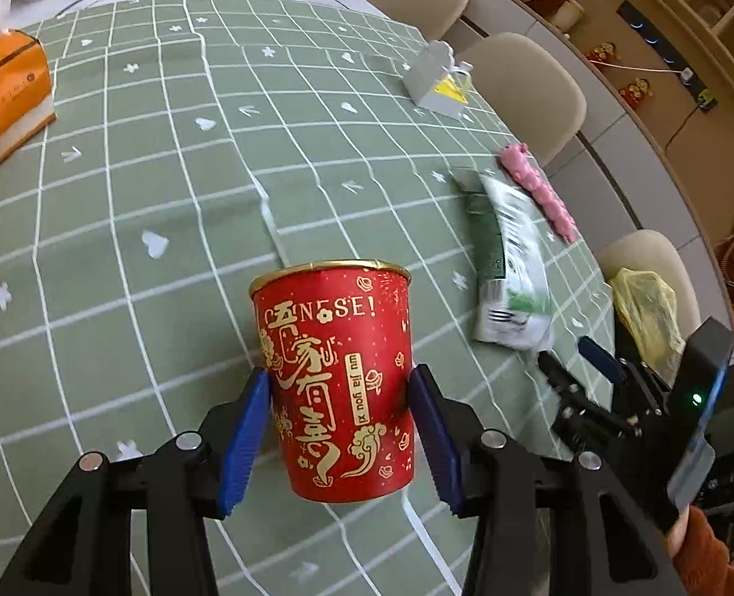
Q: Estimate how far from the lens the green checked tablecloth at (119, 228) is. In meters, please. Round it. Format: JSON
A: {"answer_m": 0.15}
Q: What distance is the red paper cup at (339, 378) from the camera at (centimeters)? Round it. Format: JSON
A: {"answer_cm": 11}
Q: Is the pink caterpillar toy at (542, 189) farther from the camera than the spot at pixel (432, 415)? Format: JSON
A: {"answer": true}
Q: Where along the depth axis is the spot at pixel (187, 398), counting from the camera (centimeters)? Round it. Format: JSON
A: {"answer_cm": 14}
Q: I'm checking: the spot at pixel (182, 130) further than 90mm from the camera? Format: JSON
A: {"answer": true}
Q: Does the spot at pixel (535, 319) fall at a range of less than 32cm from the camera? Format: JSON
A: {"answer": true}
